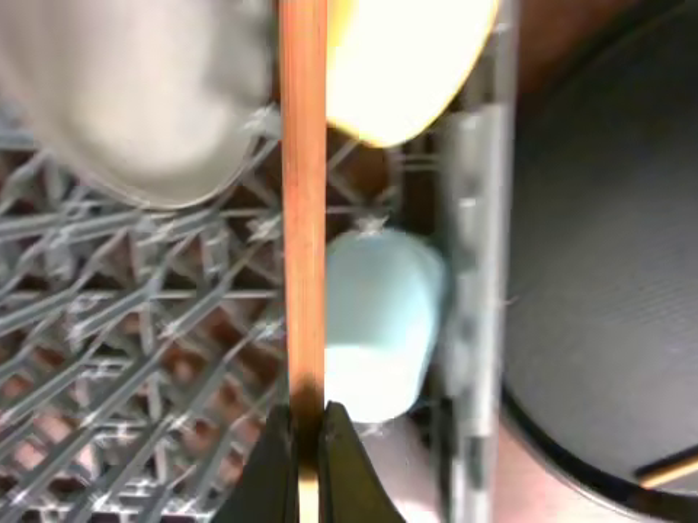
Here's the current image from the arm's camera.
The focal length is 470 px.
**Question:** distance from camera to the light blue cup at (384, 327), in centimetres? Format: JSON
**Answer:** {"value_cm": 22.2}

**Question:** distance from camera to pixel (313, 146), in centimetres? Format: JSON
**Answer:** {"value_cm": 8.4}

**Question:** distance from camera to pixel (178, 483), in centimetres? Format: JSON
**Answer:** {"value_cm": 35.3}

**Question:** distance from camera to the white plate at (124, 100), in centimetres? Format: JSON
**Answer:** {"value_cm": 19.8}

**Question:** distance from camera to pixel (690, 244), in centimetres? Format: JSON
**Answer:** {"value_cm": 31.6}

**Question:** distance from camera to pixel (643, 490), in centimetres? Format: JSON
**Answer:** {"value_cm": 34.9}

